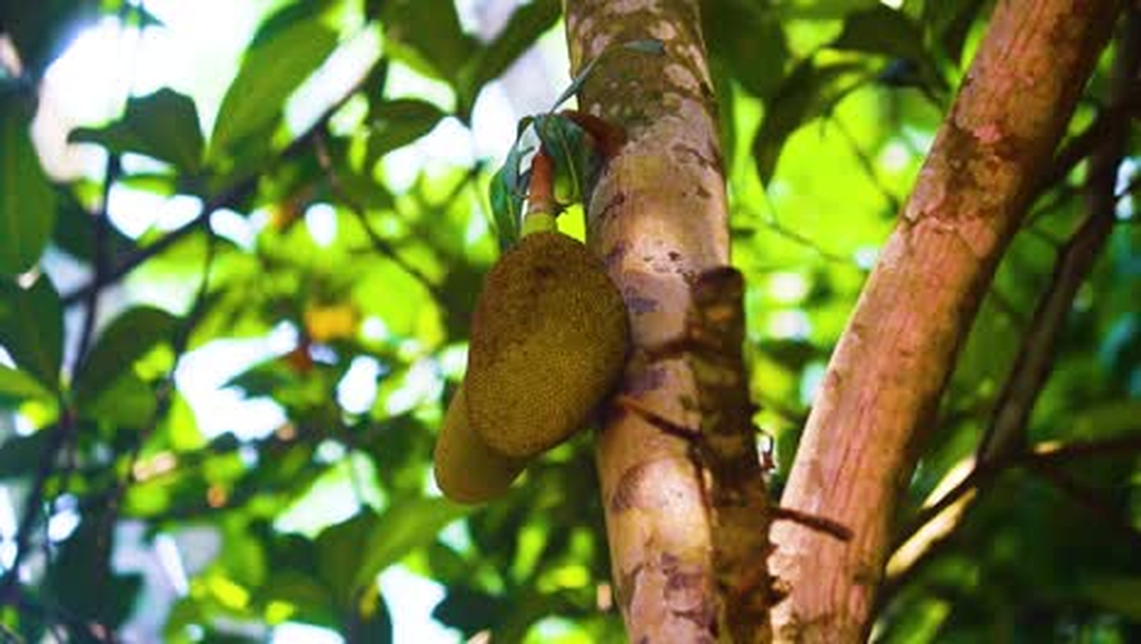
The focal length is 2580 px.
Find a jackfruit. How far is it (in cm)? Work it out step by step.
Position in the image: (542, 345)
Endpoints: (513, 457), (569, 237)
Size in the image = sqrt((569 - 513)^2 + (457 - 237)^2) = 227 px
Actual size: about 20.3 cm
Distance = focal length * actual size / size in the image = 2580 * 20.3 / 227 = 230.7 cm
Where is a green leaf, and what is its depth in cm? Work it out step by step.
Position in the image: (154, 130)
Endpoints: (74, 130), (201, 132)
Size in the image = sqrt((201 - 74)^2 + (132 - 130)^2) = 127 px
Actual size: about 15.8 cm
Distance = focal length * actual size / size in the image = 2580 * 15.8 / 127 = 321.0 cm
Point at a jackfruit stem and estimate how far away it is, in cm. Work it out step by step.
Position in the image: (542, 196)
Endpoints: (540, 230), (542, 150)
Size in the image = sqrt((542 - 540)^2 + (230 - 150)^2) = 80 px
Actual size: about 7.7 cm
Distance = focal length * actual size / size in the image = 2580 * 7.7 / 80 = 248.3 cm
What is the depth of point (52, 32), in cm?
334.4
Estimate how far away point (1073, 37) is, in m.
2.378
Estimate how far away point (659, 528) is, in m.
2.196
